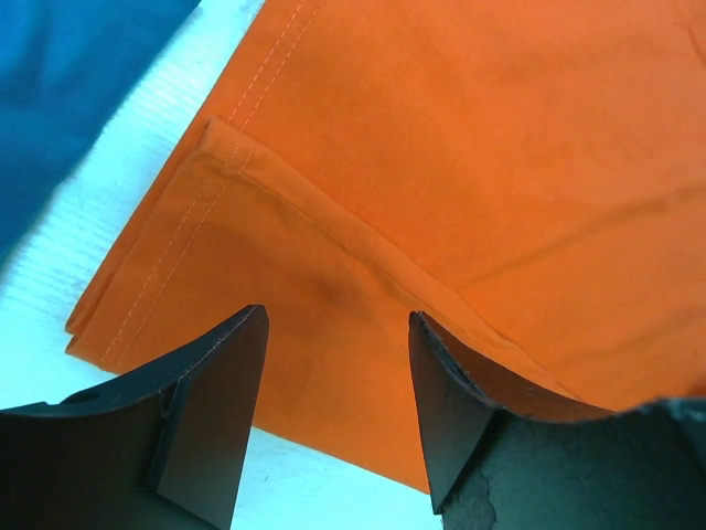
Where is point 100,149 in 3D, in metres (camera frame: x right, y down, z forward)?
(-0.091, -0.044, 0.157)

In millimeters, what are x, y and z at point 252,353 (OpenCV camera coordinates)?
(-30, 26, 132)

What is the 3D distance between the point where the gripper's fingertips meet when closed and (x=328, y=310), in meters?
0.05

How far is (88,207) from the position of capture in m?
0.16

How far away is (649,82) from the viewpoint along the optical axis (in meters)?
0.25

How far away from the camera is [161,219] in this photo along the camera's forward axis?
163 millimetres

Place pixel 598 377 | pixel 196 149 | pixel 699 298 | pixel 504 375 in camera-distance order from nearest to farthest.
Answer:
pixel 504 375 < pixel 196 149 < pixel 598 377 < pixel 699 298

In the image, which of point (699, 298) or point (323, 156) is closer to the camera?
point (323, 156)

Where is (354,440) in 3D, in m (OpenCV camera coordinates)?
(0.002, 0.090, 0.230)

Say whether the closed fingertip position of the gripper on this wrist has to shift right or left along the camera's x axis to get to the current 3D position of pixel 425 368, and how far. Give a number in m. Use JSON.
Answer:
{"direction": "right", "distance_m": 0.025}

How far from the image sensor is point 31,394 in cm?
16.8

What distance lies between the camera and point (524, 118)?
22.3 centimetres

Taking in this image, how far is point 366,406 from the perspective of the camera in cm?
22.7

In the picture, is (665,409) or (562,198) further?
(562,198)

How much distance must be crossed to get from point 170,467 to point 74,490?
0.071ft

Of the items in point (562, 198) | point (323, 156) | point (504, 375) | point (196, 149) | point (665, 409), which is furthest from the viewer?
point (562, 198)

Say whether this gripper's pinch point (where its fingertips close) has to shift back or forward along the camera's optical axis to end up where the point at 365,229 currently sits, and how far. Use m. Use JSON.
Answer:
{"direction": "forward", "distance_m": 0.048}

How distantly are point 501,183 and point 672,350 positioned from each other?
220 millimetres

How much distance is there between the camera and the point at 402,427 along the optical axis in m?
0.24

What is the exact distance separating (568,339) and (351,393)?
0.499 feet

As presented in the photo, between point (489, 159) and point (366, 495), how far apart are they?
0.20 meters

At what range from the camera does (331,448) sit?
22.6 cm

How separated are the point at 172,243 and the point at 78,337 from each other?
0.156 feet

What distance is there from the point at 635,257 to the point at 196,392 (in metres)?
0.30

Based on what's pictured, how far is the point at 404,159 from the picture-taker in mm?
203

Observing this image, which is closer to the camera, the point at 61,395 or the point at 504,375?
the point at 504,375

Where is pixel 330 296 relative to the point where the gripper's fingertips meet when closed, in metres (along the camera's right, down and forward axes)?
(-0.004, -0.005, 0.052)
